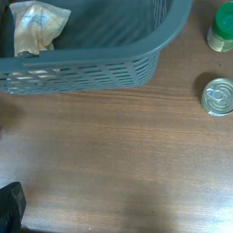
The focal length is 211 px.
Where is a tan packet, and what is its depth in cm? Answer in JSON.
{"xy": [35, 26], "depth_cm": 48.2}
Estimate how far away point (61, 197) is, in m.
0.48
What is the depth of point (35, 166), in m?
0.50
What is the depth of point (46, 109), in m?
0.51
